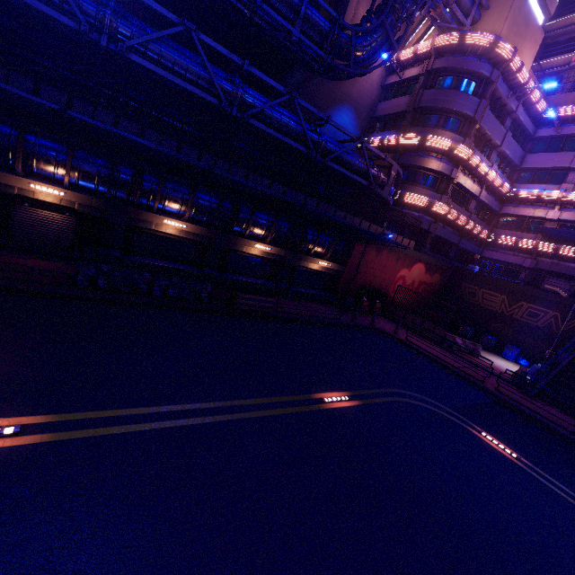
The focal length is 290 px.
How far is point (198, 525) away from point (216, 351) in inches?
220

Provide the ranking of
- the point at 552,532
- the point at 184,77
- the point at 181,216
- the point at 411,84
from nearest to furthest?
1. the point at 552,532
2. the point at 184,77
3. the point at 181,216
4. the point at 411,84

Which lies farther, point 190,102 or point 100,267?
point 190,102

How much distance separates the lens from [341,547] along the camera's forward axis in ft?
15.2

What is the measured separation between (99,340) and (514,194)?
120 feet

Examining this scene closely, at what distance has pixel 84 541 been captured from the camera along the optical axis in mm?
3688

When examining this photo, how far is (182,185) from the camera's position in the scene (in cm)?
1470

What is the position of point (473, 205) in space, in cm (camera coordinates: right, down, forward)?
(1821, -803, 2808)

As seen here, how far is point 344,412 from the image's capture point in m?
8.46

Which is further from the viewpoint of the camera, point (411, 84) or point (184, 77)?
point (411, 84)

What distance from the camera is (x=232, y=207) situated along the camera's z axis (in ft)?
52.7

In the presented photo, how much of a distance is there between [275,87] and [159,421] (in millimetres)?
14554

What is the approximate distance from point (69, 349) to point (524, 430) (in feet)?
51.9

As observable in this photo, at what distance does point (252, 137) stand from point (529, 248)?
28064 mm

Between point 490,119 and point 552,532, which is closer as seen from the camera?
point 552,532

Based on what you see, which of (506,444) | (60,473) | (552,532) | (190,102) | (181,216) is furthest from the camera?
(181,216)

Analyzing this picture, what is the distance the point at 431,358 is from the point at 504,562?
1203 cm

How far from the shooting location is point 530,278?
2748 centimetres

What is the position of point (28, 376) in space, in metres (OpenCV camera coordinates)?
(-5.43, 1.87, 6.02)

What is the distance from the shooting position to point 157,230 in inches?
563

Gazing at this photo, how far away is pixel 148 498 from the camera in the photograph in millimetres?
4441

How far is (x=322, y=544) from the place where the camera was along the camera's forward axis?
15.0 ft

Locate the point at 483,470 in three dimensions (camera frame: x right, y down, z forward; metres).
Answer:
(5.38, 5.01, 7.88)
